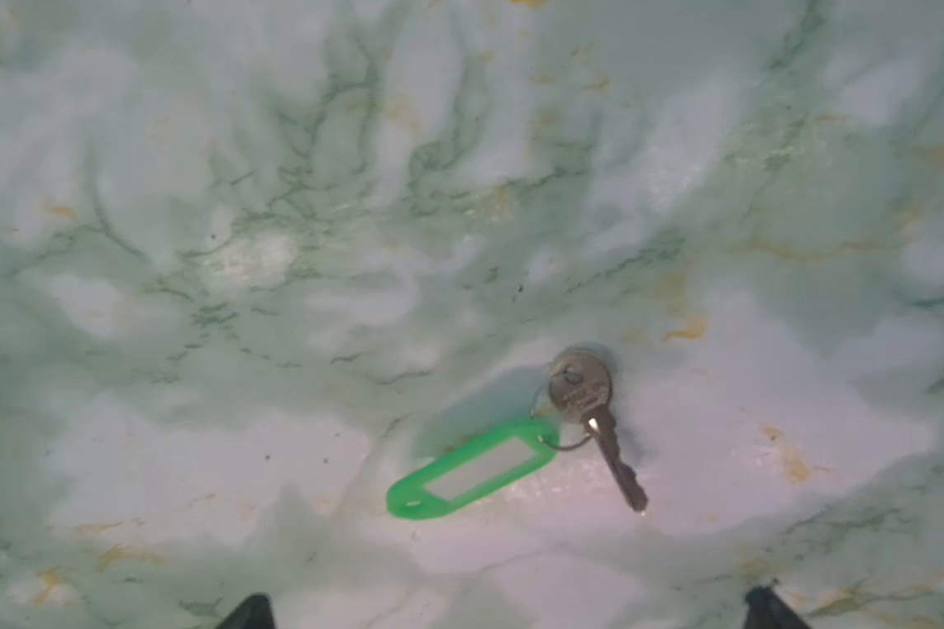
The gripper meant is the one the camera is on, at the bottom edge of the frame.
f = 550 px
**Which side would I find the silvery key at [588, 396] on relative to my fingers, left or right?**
right

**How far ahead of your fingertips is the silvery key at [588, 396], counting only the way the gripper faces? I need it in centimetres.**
5.2

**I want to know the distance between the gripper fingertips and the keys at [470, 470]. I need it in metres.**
0.055

